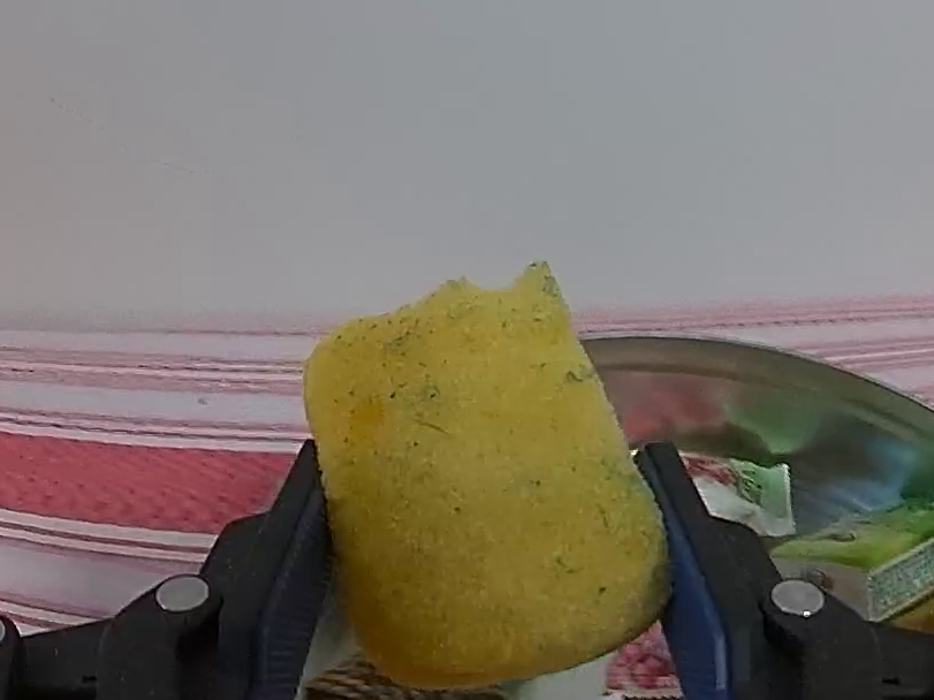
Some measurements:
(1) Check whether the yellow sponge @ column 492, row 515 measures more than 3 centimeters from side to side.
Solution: yes
